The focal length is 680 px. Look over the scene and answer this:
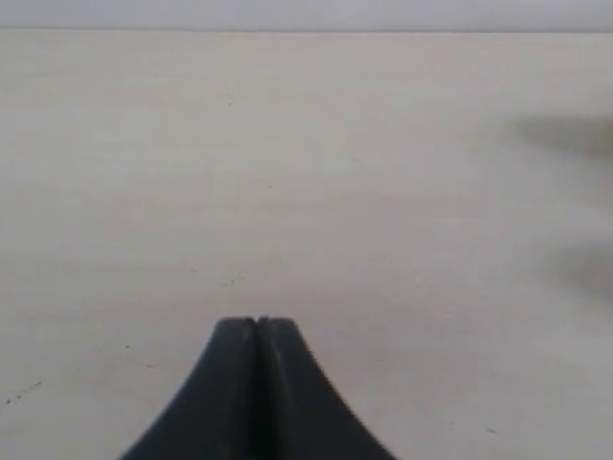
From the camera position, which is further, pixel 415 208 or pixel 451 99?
pixel 451 99

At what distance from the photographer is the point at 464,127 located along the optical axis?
0.521 m

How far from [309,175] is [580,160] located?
0.190 metres

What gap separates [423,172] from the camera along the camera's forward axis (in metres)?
0.471

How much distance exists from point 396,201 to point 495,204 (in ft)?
0.205

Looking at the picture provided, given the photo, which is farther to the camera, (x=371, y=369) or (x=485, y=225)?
(x=485, y=225)

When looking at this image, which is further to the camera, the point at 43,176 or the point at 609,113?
the point at 609,113

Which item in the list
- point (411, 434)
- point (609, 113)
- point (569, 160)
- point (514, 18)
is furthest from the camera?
point (514, 18)

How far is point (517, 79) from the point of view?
0.589 meters

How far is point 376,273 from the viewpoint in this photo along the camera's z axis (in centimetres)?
39.1

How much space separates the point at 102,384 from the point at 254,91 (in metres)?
0.308

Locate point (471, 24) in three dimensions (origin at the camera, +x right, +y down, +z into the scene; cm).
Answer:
(16.1, -20.2, 66.9)

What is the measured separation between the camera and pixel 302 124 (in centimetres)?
51.8

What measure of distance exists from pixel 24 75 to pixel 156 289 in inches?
12.02

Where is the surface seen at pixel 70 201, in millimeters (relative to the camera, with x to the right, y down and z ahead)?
(-153, -18, 432)

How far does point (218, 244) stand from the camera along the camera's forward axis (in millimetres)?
406

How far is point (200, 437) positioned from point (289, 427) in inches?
0.43

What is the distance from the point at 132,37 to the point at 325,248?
35.3 centimetres

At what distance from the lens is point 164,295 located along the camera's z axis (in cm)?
37.0

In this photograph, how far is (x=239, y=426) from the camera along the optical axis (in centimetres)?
8.4

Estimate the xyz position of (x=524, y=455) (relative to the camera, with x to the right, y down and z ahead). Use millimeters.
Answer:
(92, 96, 307)

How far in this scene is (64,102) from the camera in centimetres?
53.3

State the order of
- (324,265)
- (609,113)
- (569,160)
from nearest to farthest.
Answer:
(324,265)
(569,160)
(609,113)
